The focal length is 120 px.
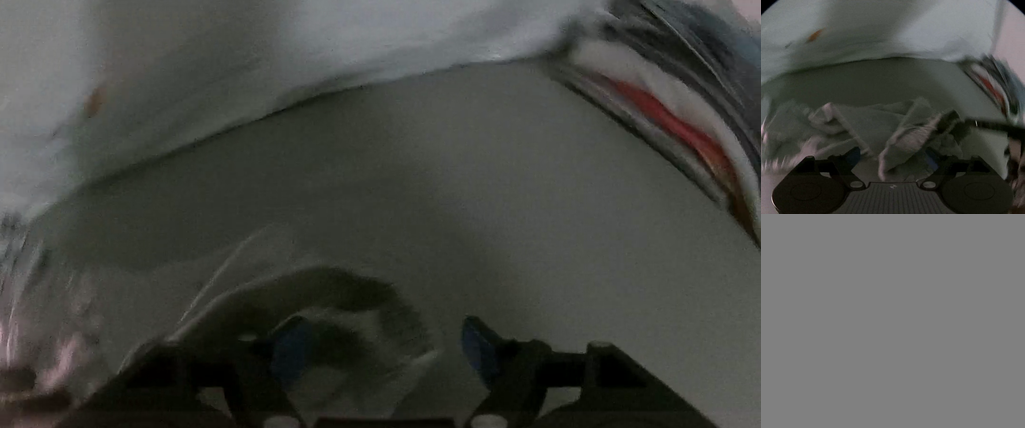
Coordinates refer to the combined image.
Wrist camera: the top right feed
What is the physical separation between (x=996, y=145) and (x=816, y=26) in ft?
2.22

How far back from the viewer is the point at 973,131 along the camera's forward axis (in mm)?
282

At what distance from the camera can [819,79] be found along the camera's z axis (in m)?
0.34

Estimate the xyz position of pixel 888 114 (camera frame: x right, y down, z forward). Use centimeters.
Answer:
(-0.9, -0.8, 28.5)

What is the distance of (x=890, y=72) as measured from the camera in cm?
37.9

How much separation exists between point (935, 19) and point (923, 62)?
0.20m

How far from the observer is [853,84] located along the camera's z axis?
33.3cm

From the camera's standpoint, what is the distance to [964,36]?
0.42 metres

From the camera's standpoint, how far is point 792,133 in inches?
9.03

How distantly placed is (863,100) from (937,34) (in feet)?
1.35

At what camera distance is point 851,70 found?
37.4 centimetres

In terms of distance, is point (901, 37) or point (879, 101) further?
point (901, 37)

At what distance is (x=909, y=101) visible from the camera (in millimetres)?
311

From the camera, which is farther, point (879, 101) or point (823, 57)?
point (823, 57)

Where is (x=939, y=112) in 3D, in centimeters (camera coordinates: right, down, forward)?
(11.9, -1.4, 30.1)

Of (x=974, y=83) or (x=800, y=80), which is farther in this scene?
(x=974, y=83)

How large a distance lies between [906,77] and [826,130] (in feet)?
0.90
